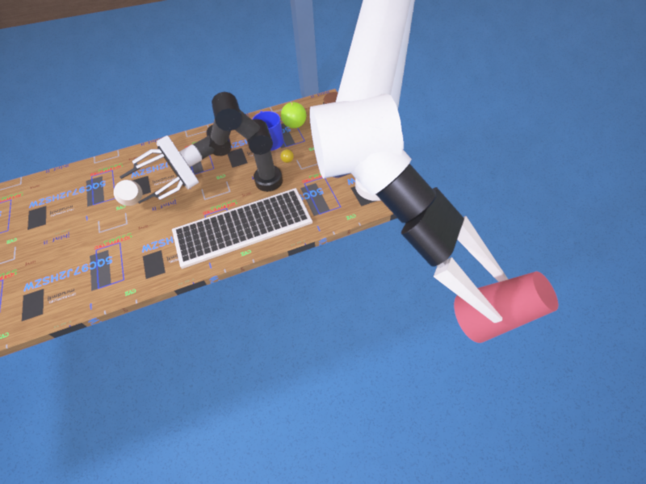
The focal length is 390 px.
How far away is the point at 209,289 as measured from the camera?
1.96 meters

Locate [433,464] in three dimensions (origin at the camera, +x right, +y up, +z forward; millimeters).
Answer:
(414, -835, 1478)

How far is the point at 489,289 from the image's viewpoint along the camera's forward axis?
53.7 centimetres

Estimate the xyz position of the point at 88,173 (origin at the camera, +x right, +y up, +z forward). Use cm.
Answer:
(-73.1, 21.5, 122.7)

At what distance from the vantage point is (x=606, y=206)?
6.940 feet

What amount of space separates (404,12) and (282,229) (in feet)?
2.02

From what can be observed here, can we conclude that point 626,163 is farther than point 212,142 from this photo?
Yes

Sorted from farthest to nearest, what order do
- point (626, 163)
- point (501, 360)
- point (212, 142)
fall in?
1. point (626, 163)
2. point (501, 360)
3. point (212, 142)

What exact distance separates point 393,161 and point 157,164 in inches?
38.47

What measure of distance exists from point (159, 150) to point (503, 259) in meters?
1.65

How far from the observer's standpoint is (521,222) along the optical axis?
2.08 m

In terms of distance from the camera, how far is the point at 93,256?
1.04 meters

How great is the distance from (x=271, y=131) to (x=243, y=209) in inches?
10.53

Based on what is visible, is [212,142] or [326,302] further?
[326,302]

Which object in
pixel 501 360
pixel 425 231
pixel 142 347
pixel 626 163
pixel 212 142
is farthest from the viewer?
pixel 626 163

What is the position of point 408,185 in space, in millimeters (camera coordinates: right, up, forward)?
(106, 70, 483)

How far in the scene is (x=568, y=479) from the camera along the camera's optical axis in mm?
1428

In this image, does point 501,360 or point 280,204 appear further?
point 501,360

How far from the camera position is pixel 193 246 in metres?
1.03

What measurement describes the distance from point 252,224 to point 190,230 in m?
0.17

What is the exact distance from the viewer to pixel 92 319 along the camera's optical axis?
3.102 ft

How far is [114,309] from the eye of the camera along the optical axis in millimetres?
951

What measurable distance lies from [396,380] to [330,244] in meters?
0.76
